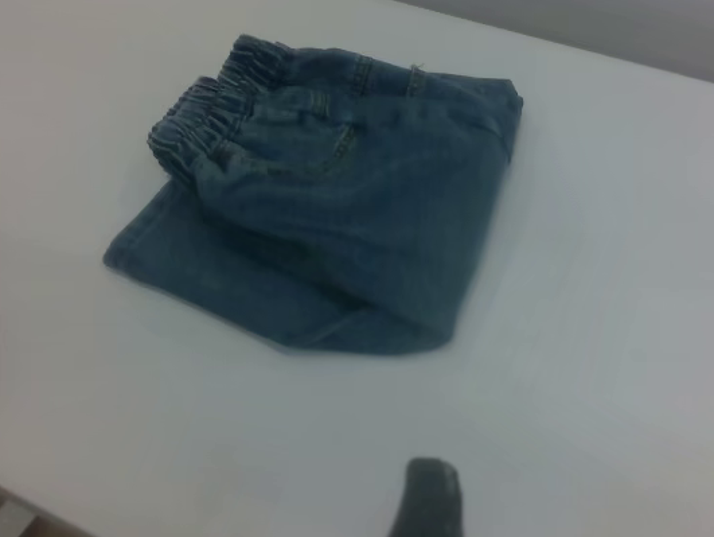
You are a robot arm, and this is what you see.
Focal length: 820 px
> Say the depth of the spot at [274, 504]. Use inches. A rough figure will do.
Seen from the camera, the spot at [274, 504] lies at a depth of 18 in.
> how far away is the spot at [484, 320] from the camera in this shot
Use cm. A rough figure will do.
Along the camera's viewing axis, the spot at [484, 320] is 54 cm out.
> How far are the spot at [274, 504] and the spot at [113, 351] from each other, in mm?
The distance separating the spot at [274, 504] and the spot at [113, 351] is roughly 148 mm.
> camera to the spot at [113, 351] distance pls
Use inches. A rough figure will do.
The depth of the spot at [113, 351] is 21 in.
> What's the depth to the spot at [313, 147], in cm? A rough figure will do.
The camera sees the spot at [313, 147] at a depth of 59 cm.
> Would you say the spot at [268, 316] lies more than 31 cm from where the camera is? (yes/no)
Yes
